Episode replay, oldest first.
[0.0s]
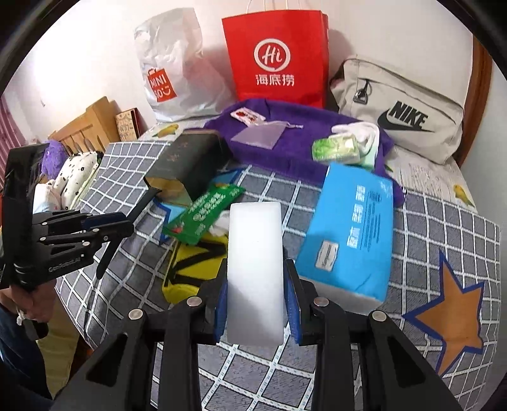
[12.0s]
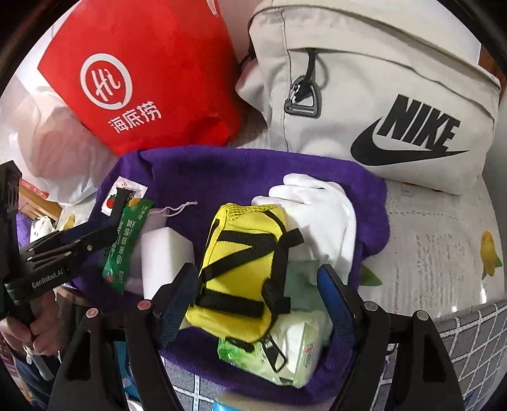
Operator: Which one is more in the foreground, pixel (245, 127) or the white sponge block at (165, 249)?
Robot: The white sponge block at (165, 249).
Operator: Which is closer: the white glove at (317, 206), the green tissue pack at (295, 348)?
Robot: The green tissue pack.
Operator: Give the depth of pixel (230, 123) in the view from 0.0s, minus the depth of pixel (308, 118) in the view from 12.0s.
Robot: 23.6 centimeters.
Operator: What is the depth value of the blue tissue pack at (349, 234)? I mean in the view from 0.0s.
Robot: About 16.0 centimeters.
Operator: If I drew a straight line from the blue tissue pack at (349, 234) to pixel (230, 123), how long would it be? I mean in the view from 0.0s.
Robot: About 34.3 centimeters.
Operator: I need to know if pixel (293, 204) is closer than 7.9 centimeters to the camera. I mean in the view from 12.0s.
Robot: No.
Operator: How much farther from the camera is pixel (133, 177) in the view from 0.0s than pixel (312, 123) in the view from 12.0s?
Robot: 19.2 centimeters.
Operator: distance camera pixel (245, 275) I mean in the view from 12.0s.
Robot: About 11.9 centimeters.
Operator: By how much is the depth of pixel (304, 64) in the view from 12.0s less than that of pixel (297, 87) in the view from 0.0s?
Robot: 24.5 centimeters.
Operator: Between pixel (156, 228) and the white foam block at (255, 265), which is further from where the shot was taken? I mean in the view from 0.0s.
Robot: Pixel (156, 228).
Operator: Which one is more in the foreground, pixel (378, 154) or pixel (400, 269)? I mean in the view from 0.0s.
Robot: Pixel (400, 269).
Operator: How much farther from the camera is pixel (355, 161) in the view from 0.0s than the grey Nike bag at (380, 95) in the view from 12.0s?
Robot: 15.0 centimeters.
